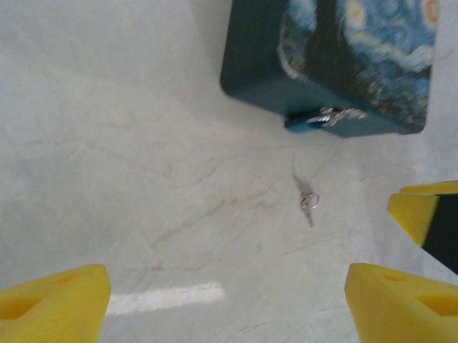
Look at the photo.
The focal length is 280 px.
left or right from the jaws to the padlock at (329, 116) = right
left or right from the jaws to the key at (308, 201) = right
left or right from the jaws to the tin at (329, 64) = right
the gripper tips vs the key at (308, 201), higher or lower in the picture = lower
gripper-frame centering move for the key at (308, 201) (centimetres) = right: 8.2, down: 7.5
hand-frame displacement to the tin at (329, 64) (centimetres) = right: 6.7, up: 5.6, forward: 12.4
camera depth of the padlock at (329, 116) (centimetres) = 22.4
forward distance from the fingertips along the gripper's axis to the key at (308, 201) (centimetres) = 16.9
